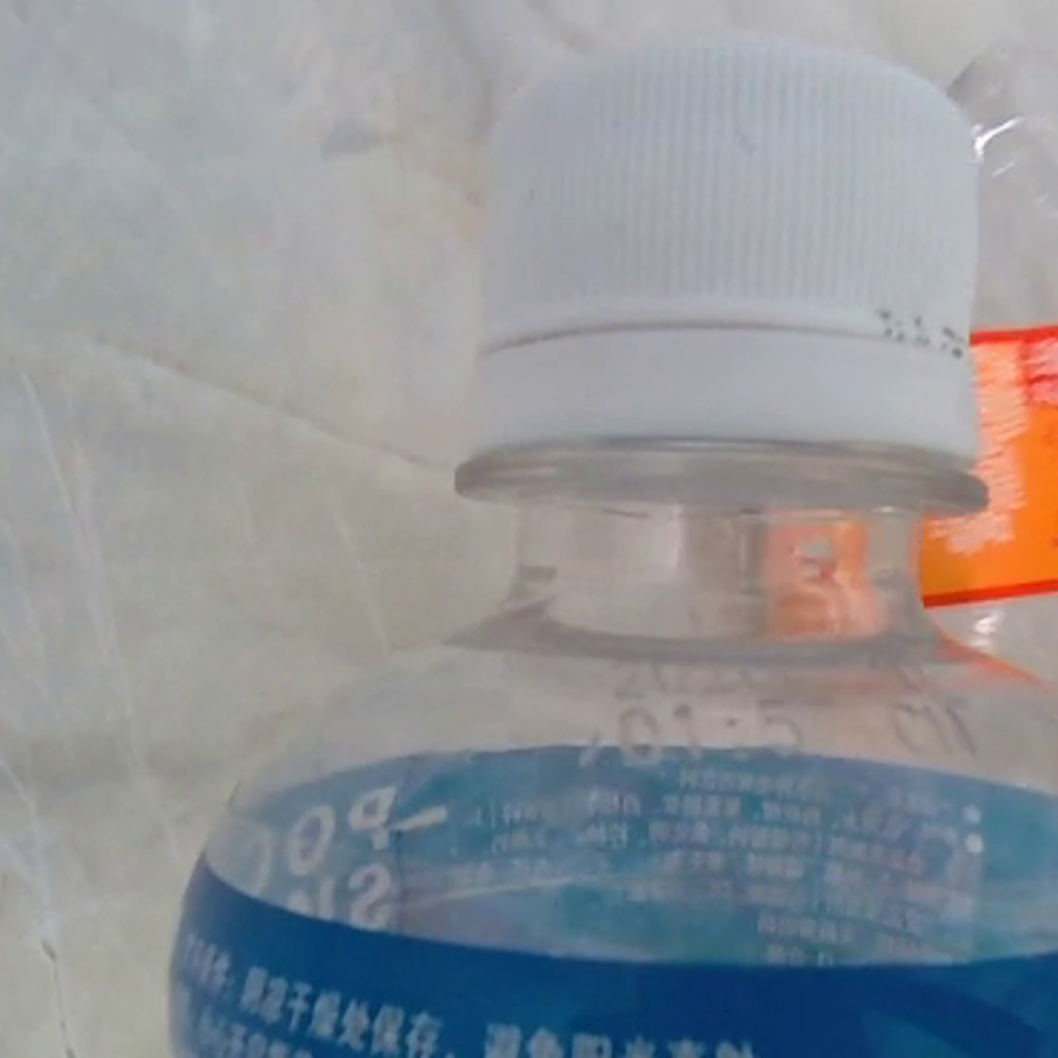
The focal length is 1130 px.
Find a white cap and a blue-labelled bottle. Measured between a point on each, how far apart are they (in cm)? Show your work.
White cap: at (730, 218), depth ≈ 7.4 cm
Blue-labelled bottle: at (699, 970), depth ≈ 5.5 cm
Offset in the image plane ≈ 4.5 cm
Depth offset = 7.4 - 5.5 = 1.9 cm
Straight-line distance = √(offset in the image plane² + depth offset²) = √(4.5² + 1.9²) = 4.9 cm
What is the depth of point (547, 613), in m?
0.080
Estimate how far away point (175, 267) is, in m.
0.163
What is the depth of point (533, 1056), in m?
0.054
